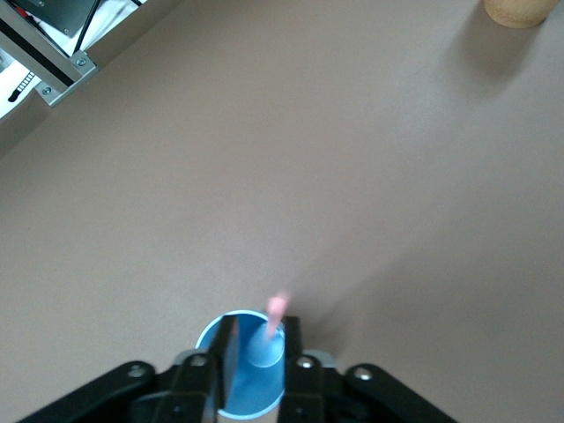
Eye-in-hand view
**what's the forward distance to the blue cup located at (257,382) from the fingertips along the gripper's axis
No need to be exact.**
132 millimeters

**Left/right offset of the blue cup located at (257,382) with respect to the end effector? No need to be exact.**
left by 12 millimeters

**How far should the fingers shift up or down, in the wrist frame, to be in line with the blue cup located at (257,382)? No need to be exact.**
down by 111 millimeters

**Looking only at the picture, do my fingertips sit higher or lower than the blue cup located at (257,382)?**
higher

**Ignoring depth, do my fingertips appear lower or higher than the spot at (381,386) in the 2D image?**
higher

